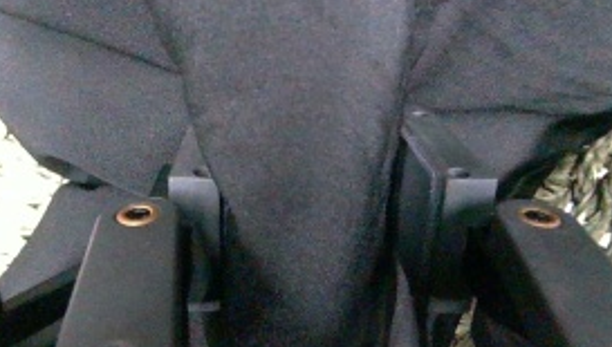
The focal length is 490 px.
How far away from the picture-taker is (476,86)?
115 mm

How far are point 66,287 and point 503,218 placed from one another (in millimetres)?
67

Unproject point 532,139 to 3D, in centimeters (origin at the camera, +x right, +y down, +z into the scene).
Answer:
(5.4, -0.8, 11.9)

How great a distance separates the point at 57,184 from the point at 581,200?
0.488 feet

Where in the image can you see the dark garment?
(299, 97)

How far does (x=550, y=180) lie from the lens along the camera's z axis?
0.13 meters

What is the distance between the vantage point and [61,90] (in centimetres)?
12.2

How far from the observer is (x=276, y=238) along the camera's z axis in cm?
8.1

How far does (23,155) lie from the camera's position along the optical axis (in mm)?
148

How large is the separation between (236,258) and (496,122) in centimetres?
7.4

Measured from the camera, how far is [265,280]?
8.2 centimetres

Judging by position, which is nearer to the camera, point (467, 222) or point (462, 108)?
point (467, 222)

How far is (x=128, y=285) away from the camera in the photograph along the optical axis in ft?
0.20

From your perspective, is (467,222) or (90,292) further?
(467,222)

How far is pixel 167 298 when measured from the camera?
0.06 meters

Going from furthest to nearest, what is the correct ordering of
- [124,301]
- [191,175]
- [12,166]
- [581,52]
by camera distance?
1. [12,166]
2. [581,52]
3. [191,175]
4. [124,301]

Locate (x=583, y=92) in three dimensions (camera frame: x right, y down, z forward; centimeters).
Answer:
(6.3, -1.8, 11.2)

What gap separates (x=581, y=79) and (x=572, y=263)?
0.194 ft
